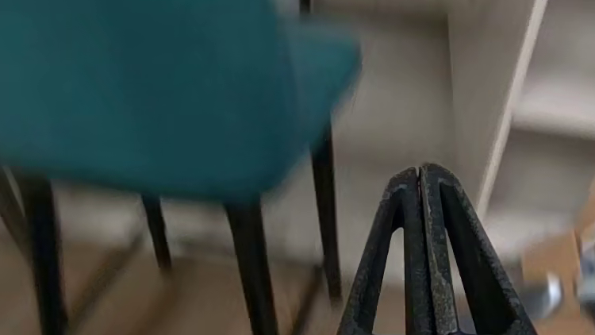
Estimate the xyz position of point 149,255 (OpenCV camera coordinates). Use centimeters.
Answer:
(-33.0, 20.2, 123.1)

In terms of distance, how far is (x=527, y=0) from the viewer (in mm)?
817

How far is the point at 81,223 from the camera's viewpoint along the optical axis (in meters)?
1.322

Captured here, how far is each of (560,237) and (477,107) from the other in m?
0.384

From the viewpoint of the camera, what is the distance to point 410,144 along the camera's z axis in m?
1.659

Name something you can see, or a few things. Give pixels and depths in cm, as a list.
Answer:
- teal stool (100, 46): 41.7 cm

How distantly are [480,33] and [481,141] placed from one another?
406 mm

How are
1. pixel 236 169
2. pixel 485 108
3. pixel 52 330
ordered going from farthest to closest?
pixel 485 108 → pixel 52 330 → pixel 236 169

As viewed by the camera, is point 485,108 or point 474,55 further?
point 474,55

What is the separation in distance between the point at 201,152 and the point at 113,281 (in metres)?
0.795

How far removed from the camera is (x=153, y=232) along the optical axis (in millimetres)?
1112

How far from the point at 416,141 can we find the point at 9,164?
51.58 inches

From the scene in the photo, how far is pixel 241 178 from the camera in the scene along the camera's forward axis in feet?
1.696

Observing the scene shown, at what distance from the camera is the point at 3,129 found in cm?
51.8

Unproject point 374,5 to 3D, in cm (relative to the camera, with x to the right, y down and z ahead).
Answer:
(40.5, -82.3, 264.5)

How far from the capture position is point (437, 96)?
1.938m

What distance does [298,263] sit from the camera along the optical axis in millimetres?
1207

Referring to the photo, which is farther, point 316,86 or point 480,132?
point 480,132
